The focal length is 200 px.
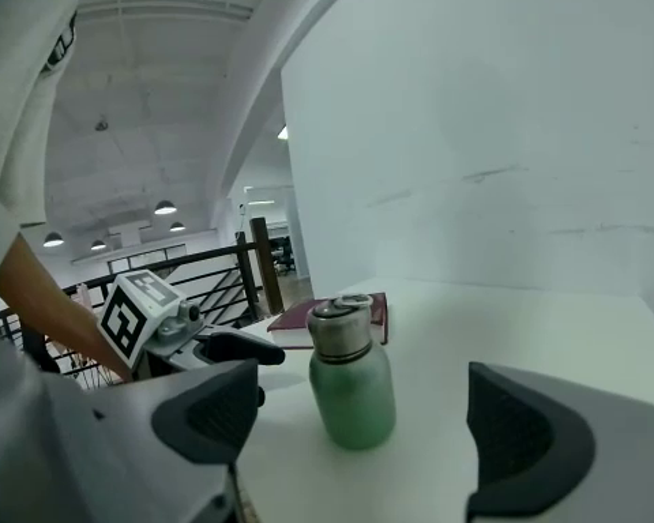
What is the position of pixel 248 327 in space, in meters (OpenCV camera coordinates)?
(-0.210, 0.173, 0.525)

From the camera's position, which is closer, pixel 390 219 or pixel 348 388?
pixel 348 388

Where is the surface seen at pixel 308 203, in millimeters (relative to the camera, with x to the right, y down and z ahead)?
(-105, -319, 1123)

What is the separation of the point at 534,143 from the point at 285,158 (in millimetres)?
5097

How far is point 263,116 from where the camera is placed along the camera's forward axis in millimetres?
1709

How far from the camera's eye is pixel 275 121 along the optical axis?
3283mm

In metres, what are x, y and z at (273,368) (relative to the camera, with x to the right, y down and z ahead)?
(-0.095, 0.180, 0.326)

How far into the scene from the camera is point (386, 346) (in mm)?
319

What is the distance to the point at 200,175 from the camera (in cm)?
414.6

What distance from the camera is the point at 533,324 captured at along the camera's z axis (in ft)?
0.771

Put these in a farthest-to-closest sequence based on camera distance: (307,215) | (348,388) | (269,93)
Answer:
(269,93)
(307,215)
(348,388)

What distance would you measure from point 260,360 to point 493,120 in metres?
0.663

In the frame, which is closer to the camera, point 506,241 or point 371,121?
point 506,241

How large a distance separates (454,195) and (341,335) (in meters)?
0.511

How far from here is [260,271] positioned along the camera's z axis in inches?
92.58

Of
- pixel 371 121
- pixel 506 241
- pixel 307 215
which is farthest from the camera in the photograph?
pixel 307 215

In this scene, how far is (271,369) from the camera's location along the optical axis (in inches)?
12.65

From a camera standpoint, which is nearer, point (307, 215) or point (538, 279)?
point (538, 279)

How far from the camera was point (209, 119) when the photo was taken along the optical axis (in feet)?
9.936

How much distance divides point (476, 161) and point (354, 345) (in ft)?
1.724

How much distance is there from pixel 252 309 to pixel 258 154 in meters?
3.430

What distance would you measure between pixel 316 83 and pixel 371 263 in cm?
92.5

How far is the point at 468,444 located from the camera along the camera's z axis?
0.118 m
